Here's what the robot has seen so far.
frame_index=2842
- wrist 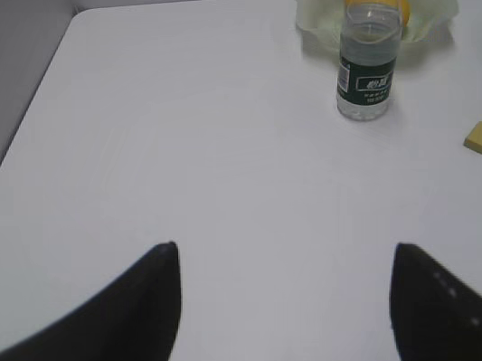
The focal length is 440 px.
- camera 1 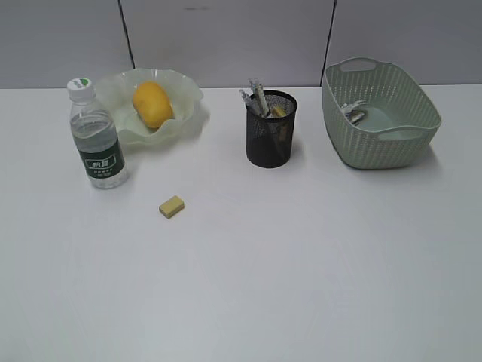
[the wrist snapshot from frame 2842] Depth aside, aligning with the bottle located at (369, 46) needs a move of 8.6cm to the right and 1.7cm up.
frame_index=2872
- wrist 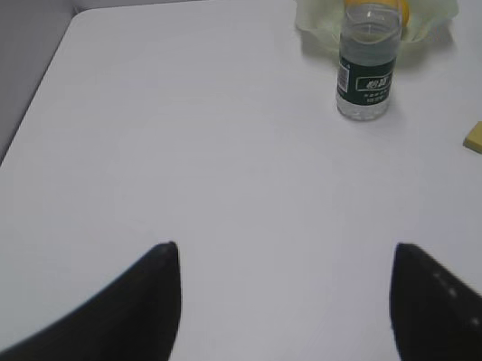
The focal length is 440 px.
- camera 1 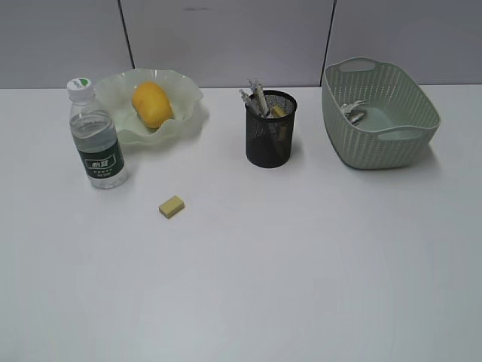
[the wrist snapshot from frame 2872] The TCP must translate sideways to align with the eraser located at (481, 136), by 20.6cm to the right.
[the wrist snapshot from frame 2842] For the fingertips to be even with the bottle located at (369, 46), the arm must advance 33.4cm.
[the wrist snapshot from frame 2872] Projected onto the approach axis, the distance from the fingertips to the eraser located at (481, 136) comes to 33.2cm.
